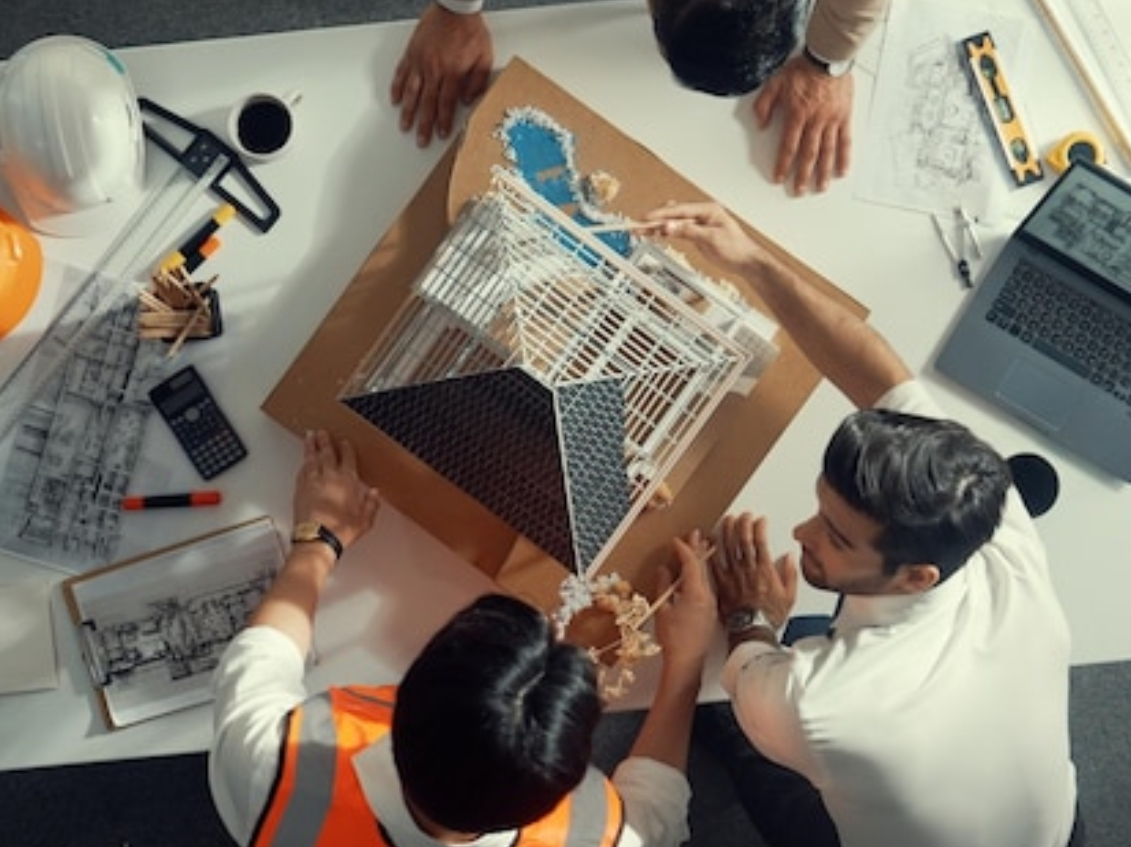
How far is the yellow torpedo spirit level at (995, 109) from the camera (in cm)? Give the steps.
Edge pixels: (971, 35), (1027, 186)
Physical size parallel to the image plane ≈ 22.5 cm
Apparent size = √((1027 − 971)² + (186 − 35)²) = 161 px
Focal length ≈ 1310 px
Distance = focal length × physical size ÷ apparent size = 1310 × 22.5 ÷ 161 = 183.1 cm
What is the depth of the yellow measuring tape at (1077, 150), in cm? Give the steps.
Edge pixels: (1040, 159), (1101, 145)
Physical size parallel to the image plane ≈ 8.8 cm
Apparent size = √((1101 − 1040)² + (159 − 145)²) = 63 px
Distance = focal length × physical size ÷ apparent size = 1310 × 8.8 ÷ 63 = 183.0 cm
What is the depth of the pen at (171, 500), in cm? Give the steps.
Edge pixels: (120, 505), (222, 497)
Physical size parallel to the image plane ≈ 13.4 cm
Apparent size = √((222 − 120)² + (505 − 497)²) = 102 px
Distance = focal length × physical size ÷ apparent size = 1310 × 13.4 ÷ 102 = 172.1 cm
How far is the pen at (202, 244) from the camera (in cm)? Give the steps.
Edge pixels: (161, 274), (233, 208)
Physical size parallel to the image plane ≈ 13.0 cm
Apparent size = √((233 − 161)² + (274 − 208)²) = 98 px
Distance = focal length × physical size ÷ apparent size = 1310 × 13.0 ÷ 98 = 173.8 cm
